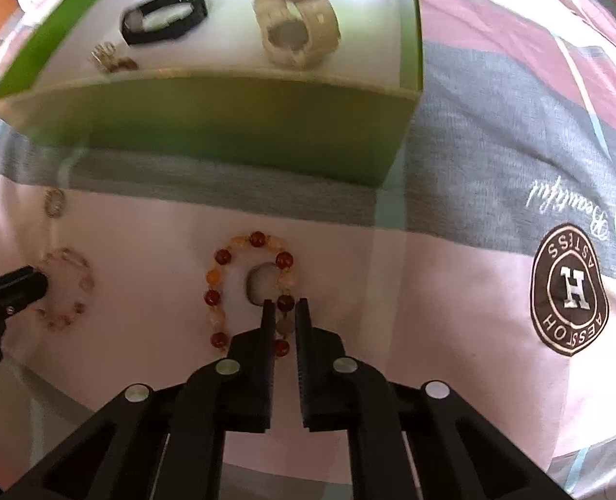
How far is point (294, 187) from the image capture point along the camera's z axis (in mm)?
146

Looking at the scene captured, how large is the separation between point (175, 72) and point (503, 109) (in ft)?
0.637

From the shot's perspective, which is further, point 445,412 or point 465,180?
point 465,180

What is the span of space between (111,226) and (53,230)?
0.189 feet

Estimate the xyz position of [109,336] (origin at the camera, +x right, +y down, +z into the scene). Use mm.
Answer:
(-109, 50, 135)

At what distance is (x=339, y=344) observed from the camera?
93mm

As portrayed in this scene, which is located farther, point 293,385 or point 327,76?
point 293,385

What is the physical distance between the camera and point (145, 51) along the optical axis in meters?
0.174

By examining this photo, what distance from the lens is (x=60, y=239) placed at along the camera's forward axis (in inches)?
5.76

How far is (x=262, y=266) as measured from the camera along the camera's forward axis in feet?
0.458

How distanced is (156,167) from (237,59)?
0.091 metres

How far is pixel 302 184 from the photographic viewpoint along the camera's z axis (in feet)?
0.480

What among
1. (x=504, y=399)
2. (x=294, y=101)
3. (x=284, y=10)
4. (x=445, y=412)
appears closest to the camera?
(x=445, y=412)

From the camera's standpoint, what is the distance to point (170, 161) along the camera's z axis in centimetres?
15.2

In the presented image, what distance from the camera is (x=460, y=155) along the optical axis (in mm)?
145

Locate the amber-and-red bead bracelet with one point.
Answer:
(215,295)

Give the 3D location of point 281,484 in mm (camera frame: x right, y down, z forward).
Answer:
(-11, 121, 118)

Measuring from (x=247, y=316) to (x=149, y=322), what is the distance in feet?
0.176
